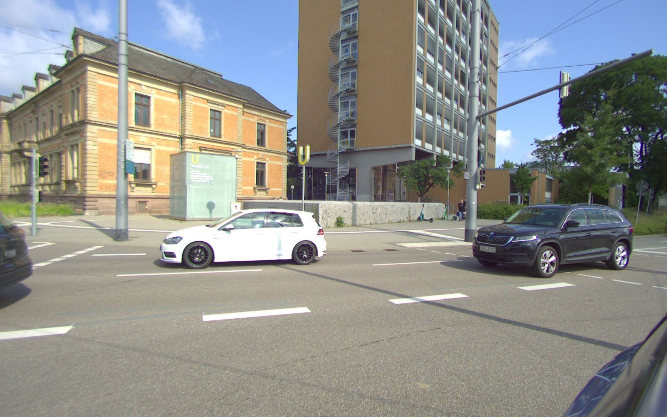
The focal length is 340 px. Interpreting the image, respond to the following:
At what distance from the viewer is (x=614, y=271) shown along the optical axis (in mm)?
8395

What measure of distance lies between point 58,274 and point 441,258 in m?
9.50

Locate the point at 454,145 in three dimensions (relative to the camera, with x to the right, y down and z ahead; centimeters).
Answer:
(1838, -835, 5066)

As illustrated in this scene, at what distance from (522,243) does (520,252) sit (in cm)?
23

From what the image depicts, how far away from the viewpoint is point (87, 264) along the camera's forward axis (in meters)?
8.16

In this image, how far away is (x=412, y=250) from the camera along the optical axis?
1235 cm

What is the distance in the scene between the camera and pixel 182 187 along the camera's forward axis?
2097cm

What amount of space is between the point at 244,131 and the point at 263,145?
287 cm

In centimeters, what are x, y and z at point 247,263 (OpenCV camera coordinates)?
(-209, 145, 886)

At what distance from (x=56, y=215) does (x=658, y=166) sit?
58271 millimetres

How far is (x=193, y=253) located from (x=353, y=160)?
3737cm

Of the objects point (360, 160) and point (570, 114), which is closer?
point (360, 160)

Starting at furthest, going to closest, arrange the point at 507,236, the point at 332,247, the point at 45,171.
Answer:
the point at 45,171 > the point at 332,247 > the point at 507,236

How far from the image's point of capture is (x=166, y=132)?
28.9 meters

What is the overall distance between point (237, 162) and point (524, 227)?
29410 mm

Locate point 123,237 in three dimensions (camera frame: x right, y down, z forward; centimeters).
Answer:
(-814, 125, 1367)

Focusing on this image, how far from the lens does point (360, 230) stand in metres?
17.5

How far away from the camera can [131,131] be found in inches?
1058

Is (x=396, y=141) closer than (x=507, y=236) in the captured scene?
No

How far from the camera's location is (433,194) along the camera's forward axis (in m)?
41.6

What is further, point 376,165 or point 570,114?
point 570,114

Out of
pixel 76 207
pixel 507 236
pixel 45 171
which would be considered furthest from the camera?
pixel 45 171

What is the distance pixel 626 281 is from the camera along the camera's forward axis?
736cm
